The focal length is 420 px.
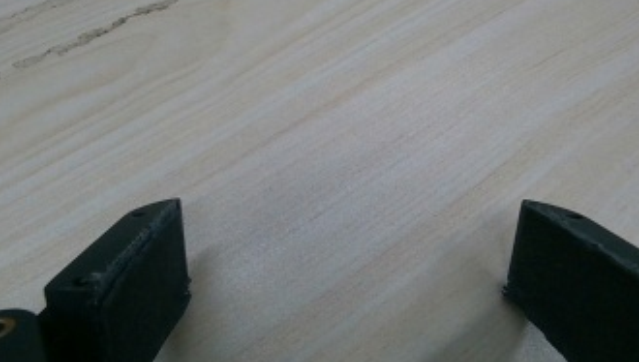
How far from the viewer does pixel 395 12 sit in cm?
15.5

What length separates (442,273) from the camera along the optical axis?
107 mm

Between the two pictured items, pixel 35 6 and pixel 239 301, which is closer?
pixel 239 301

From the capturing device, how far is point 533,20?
0.15 metres

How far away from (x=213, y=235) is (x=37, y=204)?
0.05m

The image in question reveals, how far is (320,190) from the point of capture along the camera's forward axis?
0.386 ft

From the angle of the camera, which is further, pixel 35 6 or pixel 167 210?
pixel 35 6

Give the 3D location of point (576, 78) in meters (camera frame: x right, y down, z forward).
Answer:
(0.085, -0.034, 0.141)

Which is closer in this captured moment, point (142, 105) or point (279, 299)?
point (279, 299)

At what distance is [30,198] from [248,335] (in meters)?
0.07

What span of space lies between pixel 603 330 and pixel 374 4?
12.9 cm

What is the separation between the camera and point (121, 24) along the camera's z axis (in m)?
0.15

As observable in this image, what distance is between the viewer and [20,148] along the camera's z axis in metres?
0.12

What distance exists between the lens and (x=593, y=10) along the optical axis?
0.520 feet

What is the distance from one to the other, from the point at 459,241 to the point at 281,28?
95 mm

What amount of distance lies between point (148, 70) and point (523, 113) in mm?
122

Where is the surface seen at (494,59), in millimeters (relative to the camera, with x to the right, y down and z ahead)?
(60, -41, 145)

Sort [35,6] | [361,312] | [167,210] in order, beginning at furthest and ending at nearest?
[35,6]
[361,312]
[167,210]

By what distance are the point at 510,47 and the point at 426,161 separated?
0.193 ft

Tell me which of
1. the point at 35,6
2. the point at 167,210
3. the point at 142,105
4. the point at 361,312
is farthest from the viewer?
the point at 35,6

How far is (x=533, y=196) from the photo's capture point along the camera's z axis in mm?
118

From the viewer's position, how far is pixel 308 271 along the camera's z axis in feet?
0.35

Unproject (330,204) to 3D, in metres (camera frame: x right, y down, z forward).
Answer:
(0.003, 0.007, 0.116)
